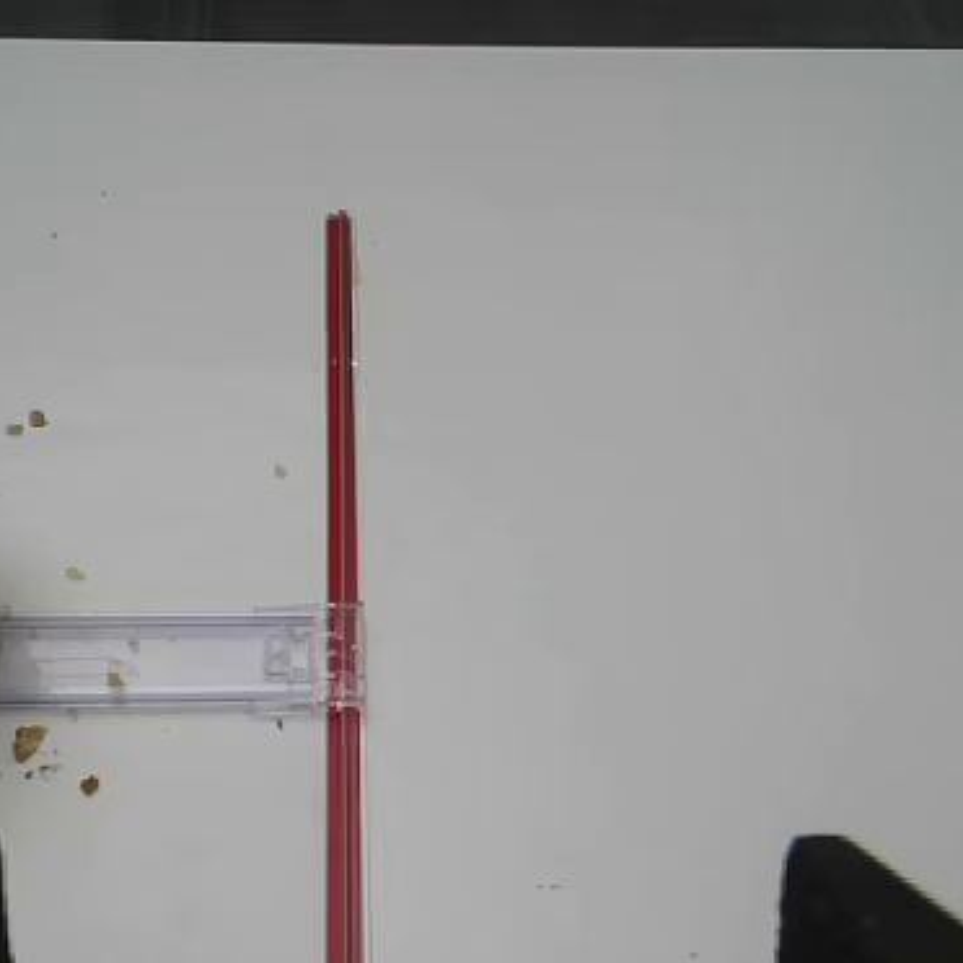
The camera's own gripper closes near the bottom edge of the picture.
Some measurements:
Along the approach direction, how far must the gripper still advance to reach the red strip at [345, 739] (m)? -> 0.233 metres
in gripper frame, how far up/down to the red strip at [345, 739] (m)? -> 0.107 metres down
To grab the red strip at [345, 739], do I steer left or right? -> left
